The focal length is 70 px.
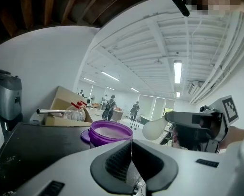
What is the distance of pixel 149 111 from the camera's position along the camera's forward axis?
418.1 centimetres

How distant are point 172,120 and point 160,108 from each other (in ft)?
14.844

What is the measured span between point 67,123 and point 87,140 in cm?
28.1

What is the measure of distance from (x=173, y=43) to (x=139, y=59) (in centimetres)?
122.5

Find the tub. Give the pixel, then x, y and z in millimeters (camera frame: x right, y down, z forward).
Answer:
(109, 131), at (-58, 157, 314)

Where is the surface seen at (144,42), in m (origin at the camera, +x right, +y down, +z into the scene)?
(0.495, -1.369, 1.503)

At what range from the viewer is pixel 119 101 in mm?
4831

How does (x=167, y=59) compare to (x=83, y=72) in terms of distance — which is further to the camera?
(x=83, y=72)

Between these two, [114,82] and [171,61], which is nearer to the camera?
[171,61]

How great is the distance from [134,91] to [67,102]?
397.2 cm

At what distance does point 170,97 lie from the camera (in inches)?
155.12

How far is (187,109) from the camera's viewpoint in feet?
10.706

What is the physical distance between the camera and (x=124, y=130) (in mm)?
311

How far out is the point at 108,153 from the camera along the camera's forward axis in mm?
65

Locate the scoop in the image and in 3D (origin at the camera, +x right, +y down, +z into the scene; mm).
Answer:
[155,127], at (78, 71, 153)

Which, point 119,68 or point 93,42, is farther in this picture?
point 119,68

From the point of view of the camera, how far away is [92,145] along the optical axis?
0.666ft

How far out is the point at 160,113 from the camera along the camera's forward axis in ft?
12.899

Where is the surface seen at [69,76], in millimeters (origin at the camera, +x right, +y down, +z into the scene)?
(-944, -405, 1160)
